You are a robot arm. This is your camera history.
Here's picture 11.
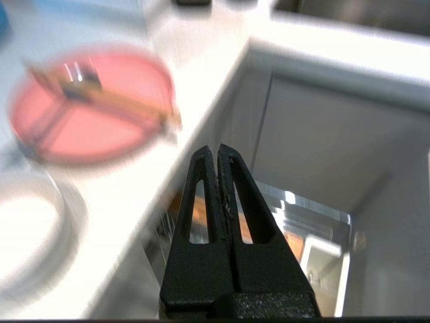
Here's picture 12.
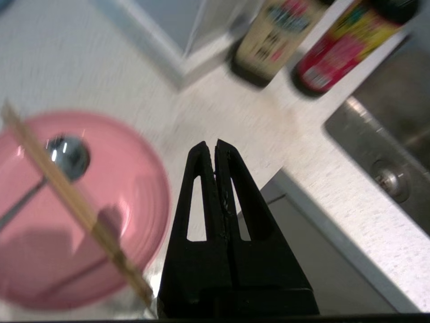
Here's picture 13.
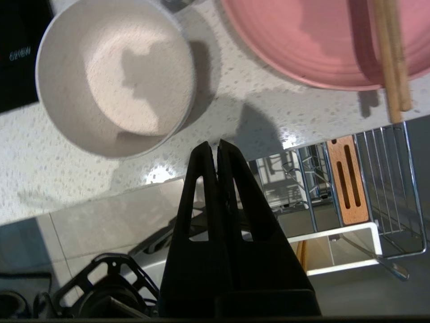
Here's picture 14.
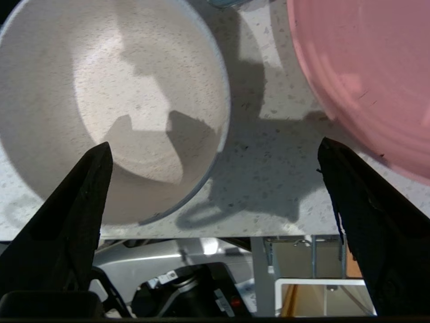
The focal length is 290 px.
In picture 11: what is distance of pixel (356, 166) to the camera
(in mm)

About 619 mm.

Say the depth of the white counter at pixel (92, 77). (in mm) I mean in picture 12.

Roughly 392 mm.

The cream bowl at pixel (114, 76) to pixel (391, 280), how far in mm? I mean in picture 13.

Around 543 mm.

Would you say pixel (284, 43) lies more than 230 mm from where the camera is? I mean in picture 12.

yes

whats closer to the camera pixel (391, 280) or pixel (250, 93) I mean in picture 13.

It's pixel (250, 93).

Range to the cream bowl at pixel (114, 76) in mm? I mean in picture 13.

247 mm from the camera.

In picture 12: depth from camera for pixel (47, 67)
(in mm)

377 mm.

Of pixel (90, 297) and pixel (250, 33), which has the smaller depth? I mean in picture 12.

Pixel (90, 297) is closest.

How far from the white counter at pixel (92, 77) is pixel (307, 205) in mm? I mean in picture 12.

It's about 355 mm.

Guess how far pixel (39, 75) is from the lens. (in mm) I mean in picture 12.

368 mm from the camera.

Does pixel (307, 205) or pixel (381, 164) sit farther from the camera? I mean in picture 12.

The farther one is pixel (381, 164).

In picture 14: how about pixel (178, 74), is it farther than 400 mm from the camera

no

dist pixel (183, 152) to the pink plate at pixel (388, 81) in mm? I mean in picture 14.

The distance is about 120 mm.

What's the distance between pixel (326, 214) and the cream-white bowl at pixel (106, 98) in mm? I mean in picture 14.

Estimated: 155 mm.

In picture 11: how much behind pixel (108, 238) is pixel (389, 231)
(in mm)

My estimate is 226 mm.

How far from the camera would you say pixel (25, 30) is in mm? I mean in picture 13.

That's 248 mm.

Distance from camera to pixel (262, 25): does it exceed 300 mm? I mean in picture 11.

yes

